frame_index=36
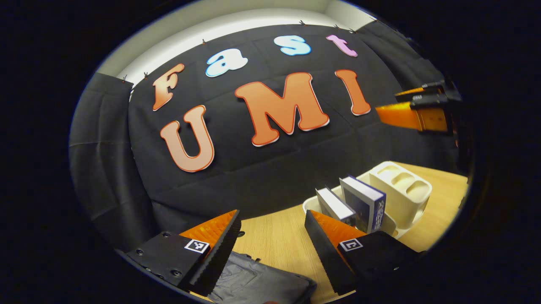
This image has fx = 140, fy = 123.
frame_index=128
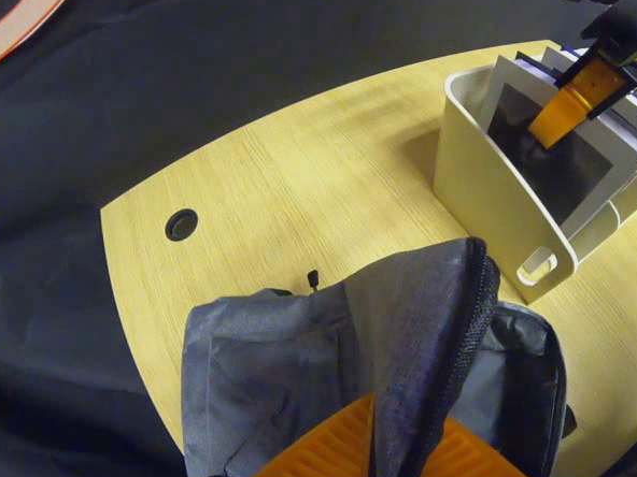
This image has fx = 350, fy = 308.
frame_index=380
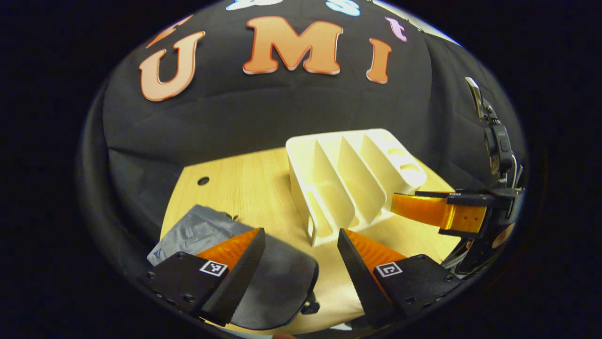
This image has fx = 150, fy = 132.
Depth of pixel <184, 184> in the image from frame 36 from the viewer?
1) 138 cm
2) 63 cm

2

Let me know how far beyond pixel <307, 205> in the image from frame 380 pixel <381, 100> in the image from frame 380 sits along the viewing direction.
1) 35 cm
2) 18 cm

1

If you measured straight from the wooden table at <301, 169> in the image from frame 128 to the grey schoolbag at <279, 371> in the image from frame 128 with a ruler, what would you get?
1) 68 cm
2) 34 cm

2

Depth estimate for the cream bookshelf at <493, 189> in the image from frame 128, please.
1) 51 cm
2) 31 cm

2

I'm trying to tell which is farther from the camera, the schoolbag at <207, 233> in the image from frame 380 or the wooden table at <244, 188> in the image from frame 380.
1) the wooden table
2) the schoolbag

1

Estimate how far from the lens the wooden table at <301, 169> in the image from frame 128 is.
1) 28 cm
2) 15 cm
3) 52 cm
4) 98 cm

3

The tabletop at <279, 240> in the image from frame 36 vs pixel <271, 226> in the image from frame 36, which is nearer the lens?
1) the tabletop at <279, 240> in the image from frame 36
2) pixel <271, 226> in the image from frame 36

1

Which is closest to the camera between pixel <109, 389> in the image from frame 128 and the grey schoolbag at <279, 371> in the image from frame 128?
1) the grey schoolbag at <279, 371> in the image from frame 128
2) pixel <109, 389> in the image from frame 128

1

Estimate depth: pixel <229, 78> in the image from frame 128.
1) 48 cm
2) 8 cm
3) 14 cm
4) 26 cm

1

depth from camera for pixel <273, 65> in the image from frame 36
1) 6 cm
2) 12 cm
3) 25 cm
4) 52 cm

4

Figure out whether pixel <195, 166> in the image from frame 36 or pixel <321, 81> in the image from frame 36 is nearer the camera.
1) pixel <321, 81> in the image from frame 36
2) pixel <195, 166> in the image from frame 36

1

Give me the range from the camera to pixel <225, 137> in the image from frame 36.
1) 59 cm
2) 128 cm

1

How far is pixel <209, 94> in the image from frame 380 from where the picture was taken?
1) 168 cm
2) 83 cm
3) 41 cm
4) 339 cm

3

